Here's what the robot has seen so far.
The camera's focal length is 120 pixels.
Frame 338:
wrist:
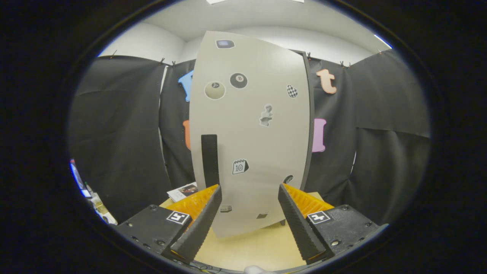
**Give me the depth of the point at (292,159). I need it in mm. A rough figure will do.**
350 millimeters.

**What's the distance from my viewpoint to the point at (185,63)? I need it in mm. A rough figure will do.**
880 millimeters.

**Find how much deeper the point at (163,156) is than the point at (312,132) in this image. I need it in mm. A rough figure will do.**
567 millimeters.

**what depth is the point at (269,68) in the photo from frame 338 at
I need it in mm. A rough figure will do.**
275 millimeters.

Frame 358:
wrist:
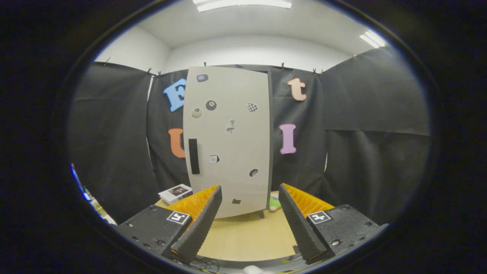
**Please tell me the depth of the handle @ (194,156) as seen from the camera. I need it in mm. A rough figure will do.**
412 millimeters.

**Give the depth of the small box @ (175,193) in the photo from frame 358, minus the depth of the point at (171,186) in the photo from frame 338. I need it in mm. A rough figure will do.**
-278 millimeters.

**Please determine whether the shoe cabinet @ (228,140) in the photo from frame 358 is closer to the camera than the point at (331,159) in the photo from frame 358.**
Yes.

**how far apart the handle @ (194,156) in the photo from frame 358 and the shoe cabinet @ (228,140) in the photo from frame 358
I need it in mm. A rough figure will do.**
146 millimeters.

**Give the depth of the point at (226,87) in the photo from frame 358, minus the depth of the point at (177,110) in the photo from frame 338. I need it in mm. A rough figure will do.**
-479 millimeters.

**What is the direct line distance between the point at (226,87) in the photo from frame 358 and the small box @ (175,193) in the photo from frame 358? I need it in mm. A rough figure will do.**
872 millimeters.

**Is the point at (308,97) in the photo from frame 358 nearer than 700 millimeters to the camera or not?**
No.

